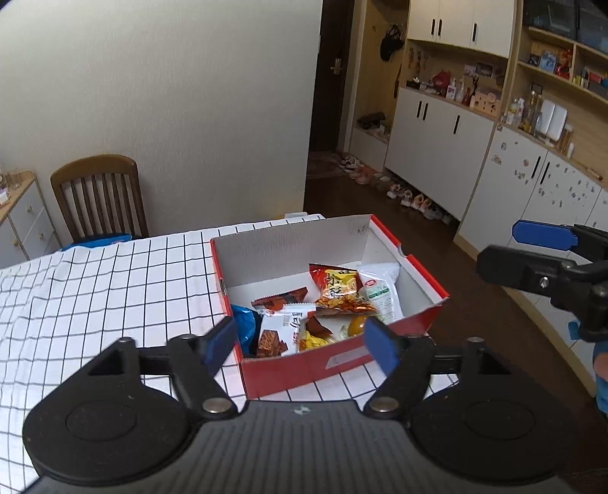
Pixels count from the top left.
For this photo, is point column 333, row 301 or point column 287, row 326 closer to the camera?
Point column 287, row 326

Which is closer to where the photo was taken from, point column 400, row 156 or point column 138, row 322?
Point column 138, row 322

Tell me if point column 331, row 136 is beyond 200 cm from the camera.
Yes

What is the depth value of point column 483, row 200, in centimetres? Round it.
163 cm

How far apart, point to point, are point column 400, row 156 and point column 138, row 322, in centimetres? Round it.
241 cm

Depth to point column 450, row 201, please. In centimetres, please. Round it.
192 cm

